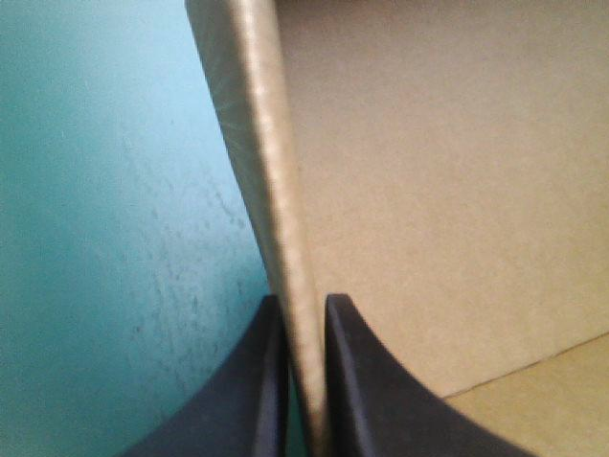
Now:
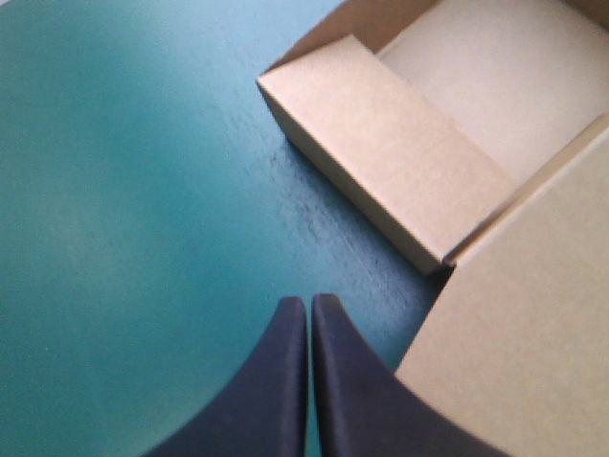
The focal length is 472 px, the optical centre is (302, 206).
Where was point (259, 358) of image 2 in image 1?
on the gripper
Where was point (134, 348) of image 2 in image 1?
out of view
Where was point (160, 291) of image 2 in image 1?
out of view
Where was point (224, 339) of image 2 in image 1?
out of view
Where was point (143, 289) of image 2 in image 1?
out of view
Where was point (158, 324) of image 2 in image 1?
out of view
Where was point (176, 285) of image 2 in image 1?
out of view
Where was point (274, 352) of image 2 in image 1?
on the gripper
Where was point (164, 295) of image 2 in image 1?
out of view
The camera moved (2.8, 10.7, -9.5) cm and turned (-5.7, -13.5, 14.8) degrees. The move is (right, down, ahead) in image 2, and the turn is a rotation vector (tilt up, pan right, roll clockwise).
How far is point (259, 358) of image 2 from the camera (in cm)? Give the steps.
In image 1: it moves with the camera, so can't triangulate
Estimated depth ≈ 8.8 cm
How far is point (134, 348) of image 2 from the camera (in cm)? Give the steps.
In image 1: out of view, so can't triangulate
Estimated depth ≈ 35.8 cm
